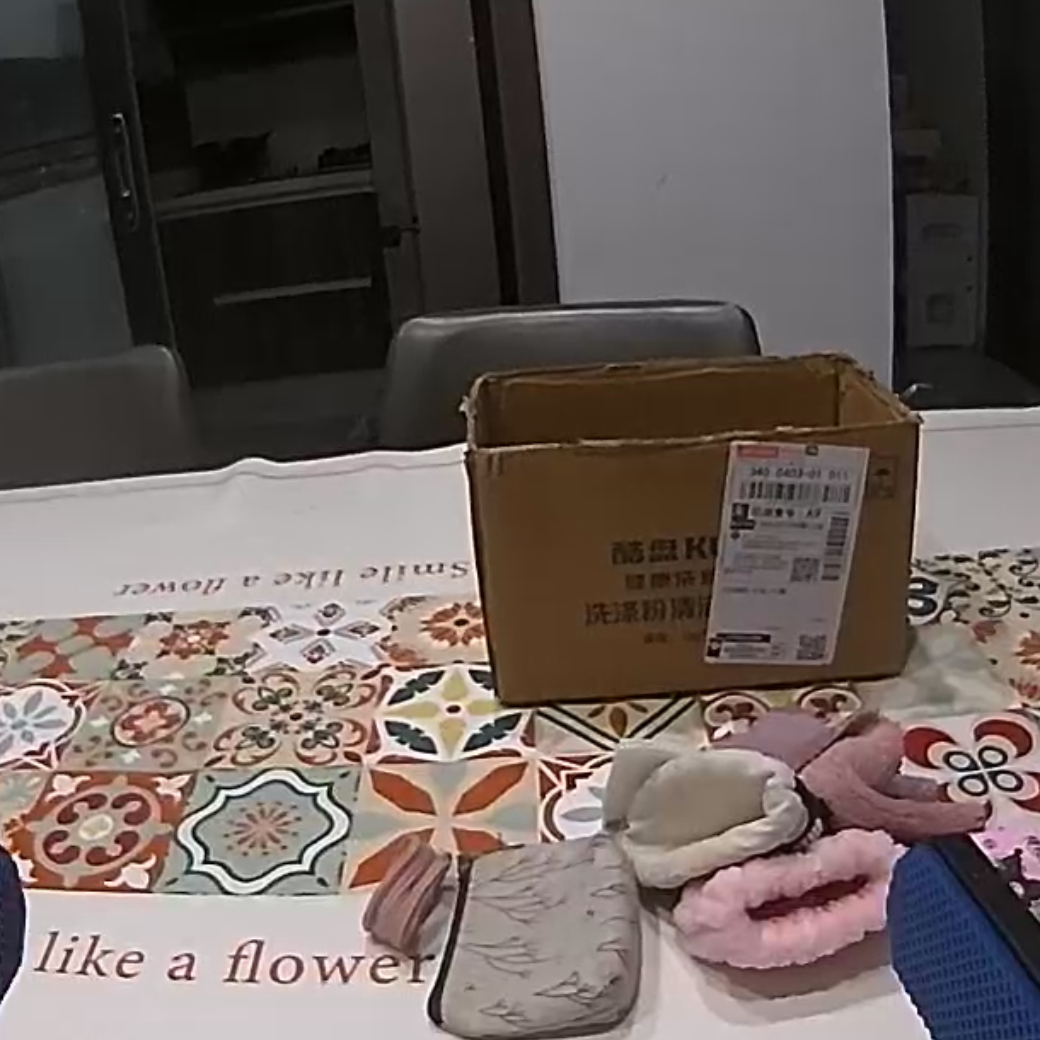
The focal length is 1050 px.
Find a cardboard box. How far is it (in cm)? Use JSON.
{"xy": [595, 473], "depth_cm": 51.0}
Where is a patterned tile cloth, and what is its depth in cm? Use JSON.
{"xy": [244, 751], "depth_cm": 56.5}
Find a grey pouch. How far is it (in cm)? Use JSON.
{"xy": [548, 928], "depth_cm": 39.9}
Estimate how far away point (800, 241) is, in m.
1.650
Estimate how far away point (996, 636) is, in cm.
57.9
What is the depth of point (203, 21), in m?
3.464
